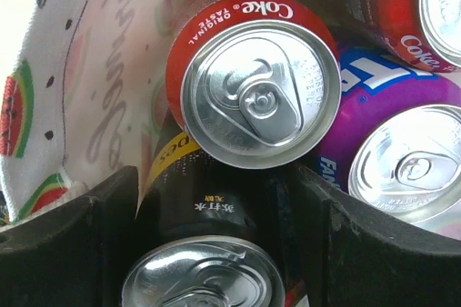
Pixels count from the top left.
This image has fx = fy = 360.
How much lateral travel brings the tool tip in line with the red Coke can located at x=260, y=93 (inches)?
=> right: 0.6in
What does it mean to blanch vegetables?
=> Boil them briefly, then cool them in ice water
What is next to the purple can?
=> A red Coke can is next to the purple can.
Can you tell me the distance from the gripper's fingers to the spot located at x=203, y=293 (inches)?
=> 2.0in
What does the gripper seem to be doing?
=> Picking up a drink can
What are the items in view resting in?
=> A bag with a watermelon pattern
